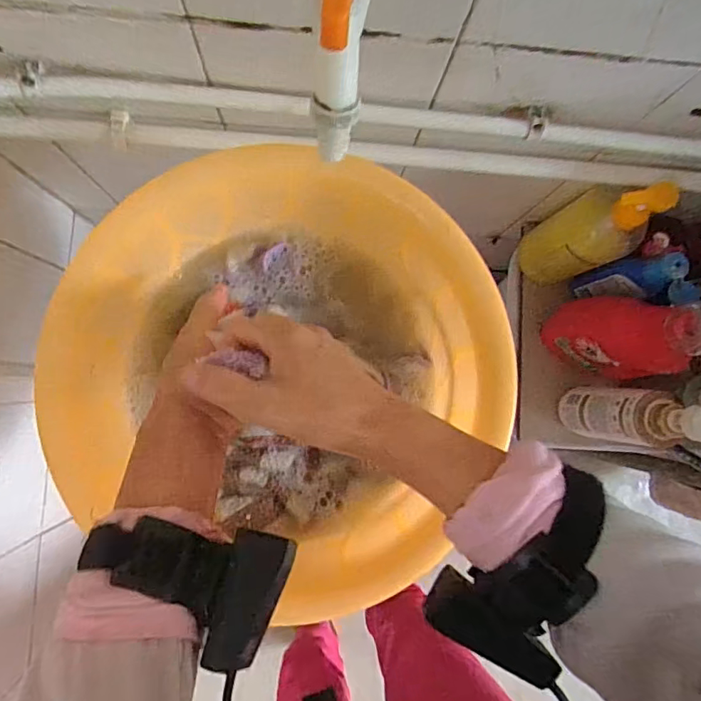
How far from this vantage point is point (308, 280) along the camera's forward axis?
18.37 inches

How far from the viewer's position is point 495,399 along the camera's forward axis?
1.321ft

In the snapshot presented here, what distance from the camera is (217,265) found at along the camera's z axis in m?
0.462

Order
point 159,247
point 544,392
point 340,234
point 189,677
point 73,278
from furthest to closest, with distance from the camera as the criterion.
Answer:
point 544,392 → point 340,234 → point 159,247 → point 73,278 → point 189,677

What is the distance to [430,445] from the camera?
0.846 ft

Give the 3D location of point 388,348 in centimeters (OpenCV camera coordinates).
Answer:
(3.6, -0.2, 46.8)

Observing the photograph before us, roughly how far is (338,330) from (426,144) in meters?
0.227

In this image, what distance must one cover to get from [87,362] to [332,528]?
0.803ft

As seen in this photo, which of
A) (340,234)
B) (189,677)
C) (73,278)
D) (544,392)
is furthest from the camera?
(544,392)

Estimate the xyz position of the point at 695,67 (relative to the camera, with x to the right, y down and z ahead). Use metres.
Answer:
(0.272, -0.223, 0.395)

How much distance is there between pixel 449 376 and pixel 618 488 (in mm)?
817

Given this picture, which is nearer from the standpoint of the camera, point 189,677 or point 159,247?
point 189,677

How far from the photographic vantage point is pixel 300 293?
465 mm

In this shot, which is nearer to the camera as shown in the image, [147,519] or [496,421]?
[147,519]

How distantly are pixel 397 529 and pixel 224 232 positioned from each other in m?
0.300

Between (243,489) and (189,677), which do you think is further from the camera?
(243,489)

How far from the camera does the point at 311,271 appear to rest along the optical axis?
467 millimetres

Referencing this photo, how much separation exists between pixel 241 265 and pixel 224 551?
0.893ft

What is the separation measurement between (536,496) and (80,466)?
32.9cm

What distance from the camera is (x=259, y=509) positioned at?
1.437 feet

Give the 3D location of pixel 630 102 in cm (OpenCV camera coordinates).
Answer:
(24.9, -22.1, 44.7)

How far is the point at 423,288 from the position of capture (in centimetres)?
46.3

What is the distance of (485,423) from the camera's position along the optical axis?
406mm
